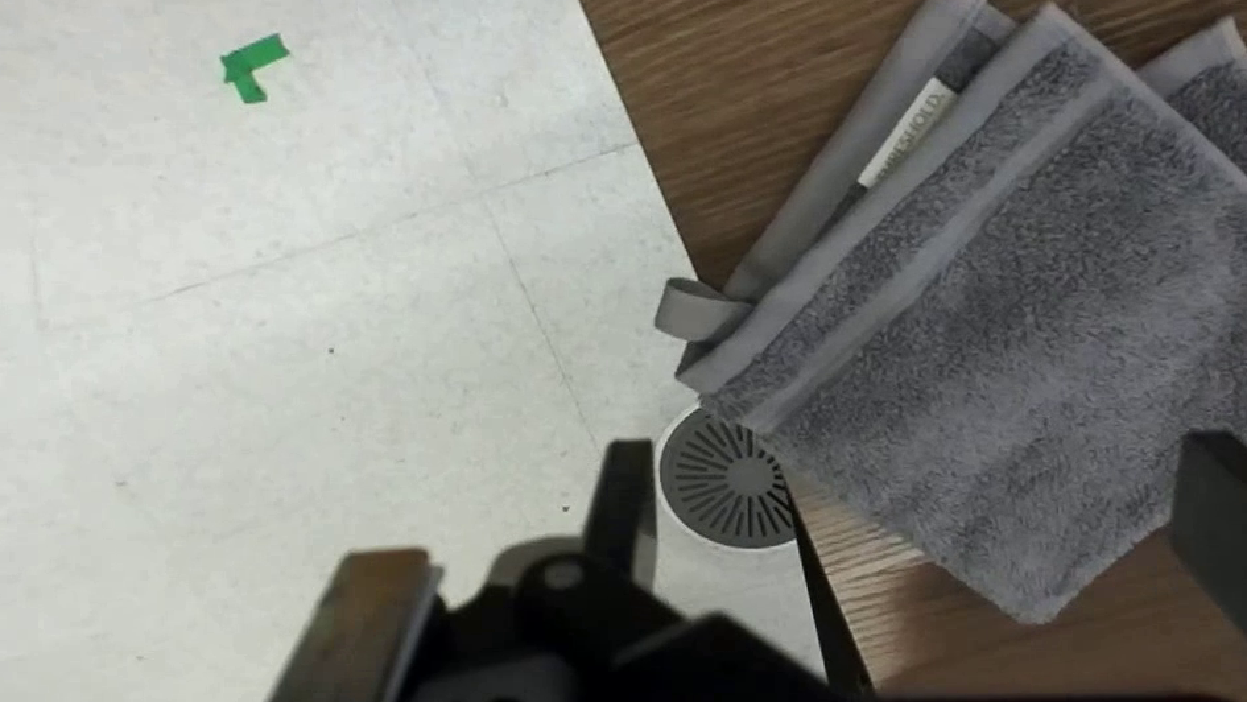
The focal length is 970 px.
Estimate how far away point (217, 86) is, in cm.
106.2
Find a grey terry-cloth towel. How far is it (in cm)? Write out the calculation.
Position in the image: (1064, 301)
Edges: (880, 523), (1234, 165)
Size in pixels = sqrt((1234 - 880)^2 + (523 - 165)^2) = 503 px
Actual size: about 18.6 cm
Distance from the camera = focal length * actual size / size in pixels = 970 * 18.6 / 503 = 35.9 cm
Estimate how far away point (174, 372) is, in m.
1.236
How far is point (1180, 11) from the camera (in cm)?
30.6
